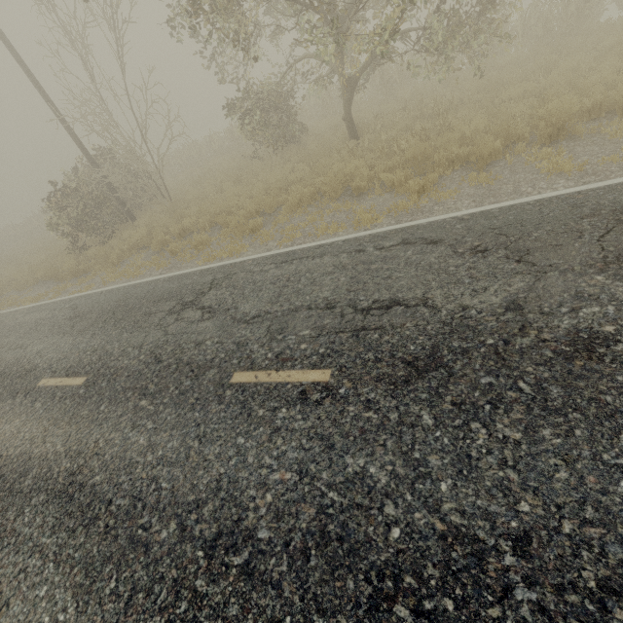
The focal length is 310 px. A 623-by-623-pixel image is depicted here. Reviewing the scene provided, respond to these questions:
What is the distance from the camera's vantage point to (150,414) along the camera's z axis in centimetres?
453

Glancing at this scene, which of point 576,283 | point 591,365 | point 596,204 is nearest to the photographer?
point 591,365

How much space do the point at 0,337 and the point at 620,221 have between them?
15001mm

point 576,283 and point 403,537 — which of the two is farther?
point 576,283

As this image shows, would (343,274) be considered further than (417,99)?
No

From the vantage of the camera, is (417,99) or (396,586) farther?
(417,99)

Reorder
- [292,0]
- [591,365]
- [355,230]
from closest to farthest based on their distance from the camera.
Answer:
[591,365] < [355,230] < [292,0]

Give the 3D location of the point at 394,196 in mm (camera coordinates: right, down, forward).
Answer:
(1997, -2767, 7473)

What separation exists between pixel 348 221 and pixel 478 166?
3.02 m

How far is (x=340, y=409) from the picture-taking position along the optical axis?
3449mm

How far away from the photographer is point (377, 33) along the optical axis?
6844 mm

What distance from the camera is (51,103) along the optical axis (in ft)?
41.2

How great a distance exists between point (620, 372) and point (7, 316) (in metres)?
16.3

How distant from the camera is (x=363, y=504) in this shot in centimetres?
269

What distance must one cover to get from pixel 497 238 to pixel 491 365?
8.05ft

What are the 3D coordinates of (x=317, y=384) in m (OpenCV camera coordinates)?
(0.08, 0.89, 3.81)

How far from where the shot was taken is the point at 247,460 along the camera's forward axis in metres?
3.40

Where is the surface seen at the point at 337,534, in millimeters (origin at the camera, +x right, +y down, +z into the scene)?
(216, 1869, 2605)

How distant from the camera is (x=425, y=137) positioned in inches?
351

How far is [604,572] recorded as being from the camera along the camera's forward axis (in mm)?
1941

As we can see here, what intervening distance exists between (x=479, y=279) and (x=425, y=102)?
37.3 ft
